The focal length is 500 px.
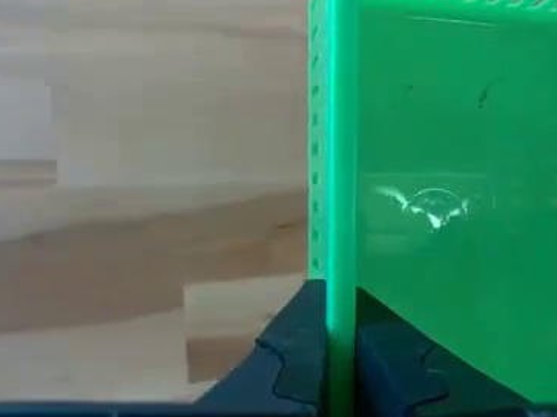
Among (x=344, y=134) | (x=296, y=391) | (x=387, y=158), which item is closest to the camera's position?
(x=296, y=391)

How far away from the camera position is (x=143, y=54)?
212mm

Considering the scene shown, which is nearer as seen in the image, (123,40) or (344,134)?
(344,134)

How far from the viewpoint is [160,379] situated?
0.215 m

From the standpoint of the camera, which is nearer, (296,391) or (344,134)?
(296,391)

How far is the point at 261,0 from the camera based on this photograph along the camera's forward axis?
229 mm

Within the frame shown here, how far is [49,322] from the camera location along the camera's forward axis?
201mm

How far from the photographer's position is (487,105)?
0.198 m

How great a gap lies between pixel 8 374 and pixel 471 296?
0.615 ft

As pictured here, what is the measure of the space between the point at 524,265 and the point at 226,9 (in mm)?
170

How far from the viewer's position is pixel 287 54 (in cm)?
23.3

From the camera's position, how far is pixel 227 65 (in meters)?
0.224

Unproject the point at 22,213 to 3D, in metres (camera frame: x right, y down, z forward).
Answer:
(-0.101, 0.002, 0.198)

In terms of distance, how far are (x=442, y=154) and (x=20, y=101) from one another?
0.548 feet

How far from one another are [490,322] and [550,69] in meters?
0.108

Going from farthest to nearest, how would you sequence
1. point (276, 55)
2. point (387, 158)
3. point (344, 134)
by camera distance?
1. point (276, 55)
2. point (387, 158)
3. point (344, 134)

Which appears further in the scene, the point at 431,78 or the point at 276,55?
the point at 276,55

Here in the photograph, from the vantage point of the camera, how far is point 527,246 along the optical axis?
20.4 cm

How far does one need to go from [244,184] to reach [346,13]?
0.473ft

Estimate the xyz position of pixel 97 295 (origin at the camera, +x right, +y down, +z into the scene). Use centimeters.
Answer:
(-7.5, 3.6, 20.7)

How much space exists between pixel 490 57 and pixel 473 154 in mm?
39

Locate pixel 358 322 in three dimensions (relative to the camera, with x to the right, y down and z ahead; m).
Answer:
(0.013, 0.019, 0.083)

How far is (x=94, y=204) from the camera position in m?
0.207
